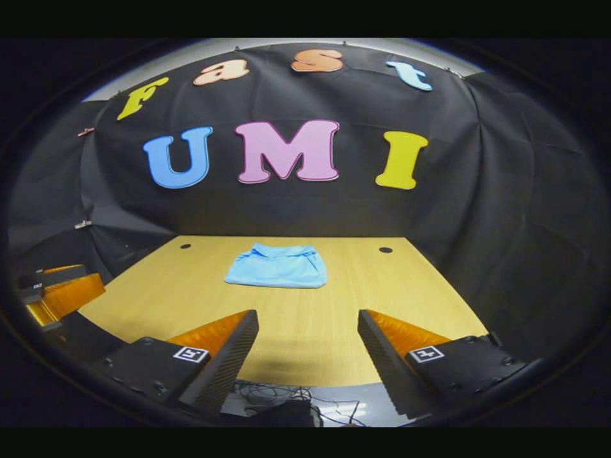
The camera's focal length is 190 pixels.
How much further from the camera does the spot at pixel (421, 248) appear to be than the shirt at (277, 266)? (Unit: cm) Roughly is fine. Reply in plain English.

Close to 18 cm.

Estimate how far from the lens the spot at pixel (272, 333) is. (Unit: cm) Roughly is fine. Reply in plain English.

35 cm from the camera.

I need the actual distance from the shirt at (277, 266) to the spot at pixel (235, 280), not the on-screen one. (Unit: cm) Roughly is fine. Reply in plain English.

Roughly 15 cm in a straight line.

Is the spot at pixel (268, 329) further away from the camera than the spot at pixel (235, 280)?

No

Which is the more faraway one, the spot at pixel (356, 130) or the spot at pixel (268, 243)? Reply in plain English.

It's the spot at pixel (268, 243).

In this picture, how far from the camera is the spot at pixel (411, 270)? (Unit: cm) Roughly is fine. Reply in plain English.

That's 60 cm.

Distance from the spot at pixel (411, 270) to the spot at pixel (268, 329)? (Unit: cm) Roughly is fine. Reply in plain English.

That's roughly 53 cm.

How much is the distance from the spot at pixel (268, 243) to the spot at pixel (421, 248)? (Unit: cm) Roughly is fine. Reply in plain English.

Close to 72 cm.

